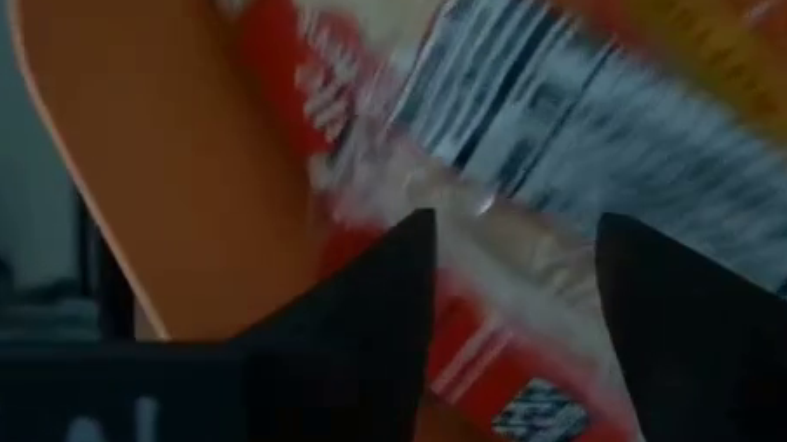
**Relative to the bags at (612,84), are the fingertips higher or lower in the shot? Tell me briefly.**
In the shot, the fingertips appear lower than the bags at (612,84).

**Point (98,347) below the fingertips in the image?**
Yes.

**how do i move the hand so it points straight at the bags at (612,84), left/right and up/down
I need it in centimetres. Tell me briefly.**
1.9 centimeters right and 2.6 centimeters up to line up with the bags at (612,84).

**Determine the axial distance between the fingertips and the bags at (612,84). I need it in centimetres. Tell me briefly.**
2.0 centimeters from the fingertips.

